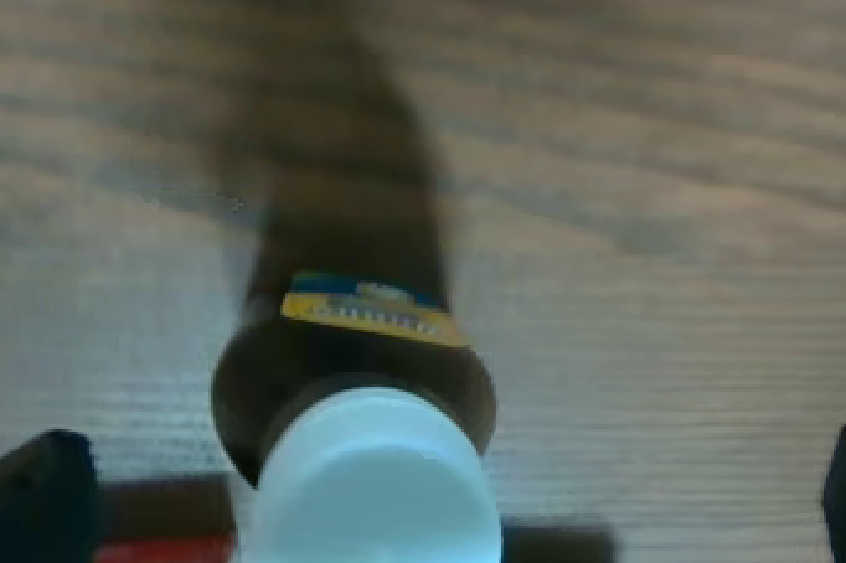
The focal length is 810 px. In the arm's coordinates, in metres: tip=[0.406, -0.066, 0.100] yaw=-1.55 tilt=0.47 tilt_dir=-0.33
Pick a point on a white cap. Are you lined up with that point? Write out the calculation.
White cap: pixel (373, 544)
Where the gripper would land: (435, 469)
Offset right in the picture ≈ -0.007 m
Offset up in the picture ≈ -0.008 m
Picture right, in the arm's axes = (cos(yaw), sin(yaw)) = (cos(-1.55), sin(-1.55)) = (0.021, -1.000)
Picture up, in the arm's axes = (-sin(yaw), cos(yaw)) = (1.000, 0.021)
Move = offset right × picture right + offset up × picture up = -0.007 × (0.021, -1.000) + (-0.008) × (1.000, 0.021) = (-0.008, 0.007) m
Target = tip + move = (0.406, -0.066) + (-0.008, 0.007) = (0.398, -0.059) m
Length of the move = √((-0.008)² + 0.007²) = 0.011 m
Lined up (within 0.02 m)? 0.011 < 0.02, so yes
